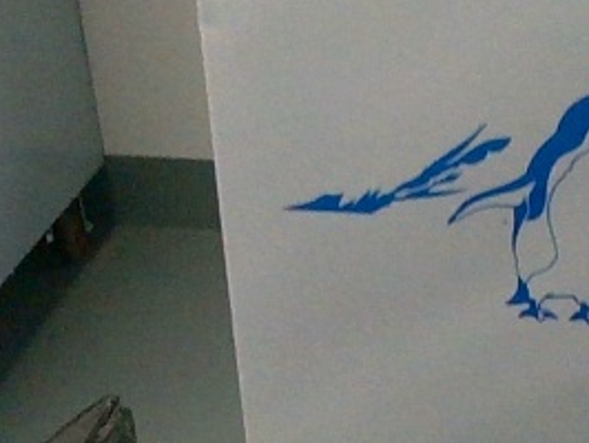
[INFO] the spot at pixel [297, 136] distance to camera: 16 in
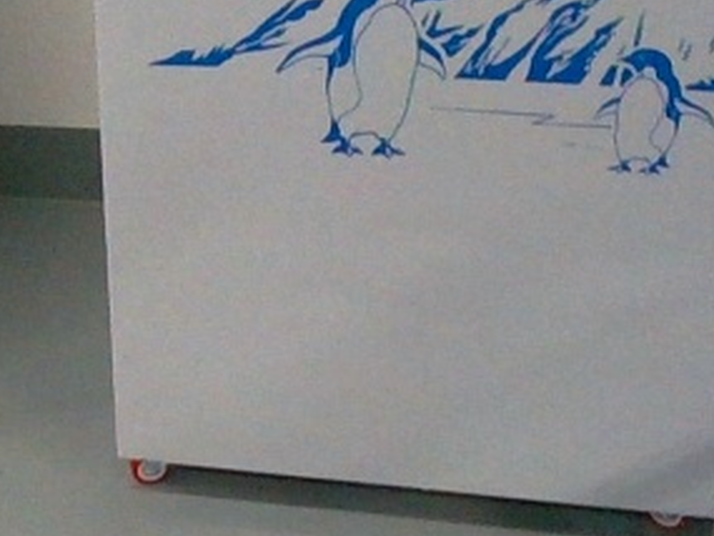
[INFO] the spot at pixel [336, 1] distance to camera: 24 in
